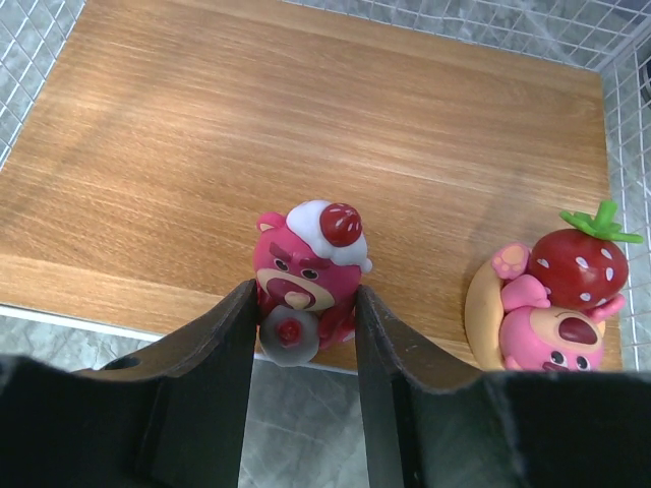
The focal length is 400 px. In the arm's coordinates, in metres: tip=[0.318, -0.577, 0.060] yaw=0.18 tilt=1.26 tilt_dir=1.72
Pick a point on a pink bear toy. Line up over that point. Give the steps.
Pink bear toy: at (305, 266)
Where the gripper would land: (308, 293)
Gap right in the image ≈ -0.003 m
Gap up in the image ≈ 0.002 m
Image right, in the arm's axes = (cos(yaw), sin(yaw)) = (cos(0.18), sin(0.18)) = (0.984, 0.179)
Image up, in the arm's axes = (-sin(yaw), cos(yaw)) = (-0.179, 0.984)
Move = gap right · image right + gap up · image up = -0.003 · (0.984, 0.179) + 0.002 · (-0.179, 0.984) = (-0.003, 0.001) m
New position = tip + move = (0.318, -0.577) + (-0.003, 0.001) = (0.315, -0.576) m
Length of the move = √((-0.003)² + 0.001²) = 0.003 m
Lined up before the move (within 0.02 m)? 0.003 < 0.02, so yes
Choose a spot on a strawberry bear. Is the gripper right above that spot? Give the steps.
Strawberry bear: at (556, 301)
Where the gripper would land: (308, 293)
Gap right in the image ≈ 0.088 m
Gap up in the image ≈ -0.003 m
Image right, in the arm's axes = (cos(yaw), sin(yaw)) = (cos(0.18), sin(0.18)) = (0.984, 0.179)
Image up, in the arm's axes = (-sin(yaw), cos(yaw)) = (-0.179, 0.984)
Move = gap right · image right + gap up · image up = 0.088 · (0.984, 0.179) + (-0.003) · (-0.179, 0.984) = (0.087, 0.013) m
New position = tip + move = (0.318, -0.577) + (0.087, 0.013) = (0.405, -0.564) m
Length of the move = √(0.087² + 0.013²) = 0.088 m
Lined up (within 0.02 m)? 0.088 ≥ 0.02, so no
